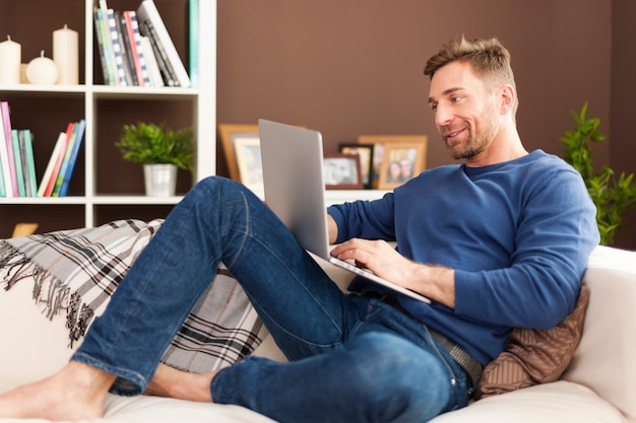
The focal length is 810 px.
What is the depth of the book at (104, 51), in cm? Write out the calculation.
Edges: (98, 8), (111, 85)
Physical size ≈ 27.8 cm
Size in the image = √((111 − 98)² + (85 − 8)²) = 78 px
Depth = focal length × physical size / size in the image = 810 × 27.8 / 78 = 288.7 cm
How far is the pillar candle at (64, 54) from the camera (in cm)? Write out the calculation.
Edges: (65, 24), (65, 85)
Physical size ≈ 21.8 cm
Size in the image = 85 − 24 = 61 px
Depth = focal length × physical size / size in the image = 810 × 21.8 / 61 = 289.5 cm
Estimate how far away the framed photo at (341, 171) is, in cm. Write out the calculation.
Edges: (323, 170), (361, 170)
Physical size ≈ 15.3 cm
Size in the image = 361 − 323 = 38 px
Depth = focal length × physical size / size in the image = 810 × 15.3 / 38 = 326.1 cm
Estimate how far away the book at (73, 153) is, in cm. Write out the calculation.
Edges: (83, 119), (62, 196)
Physical size ≈ 28.7 cm
Size in the image = √((83 − 62)² + (196 − 119)²) = 80 px
Depth = focal length × physical size / size in the image = 810 × 28.7 / 80 = 290.6 cm
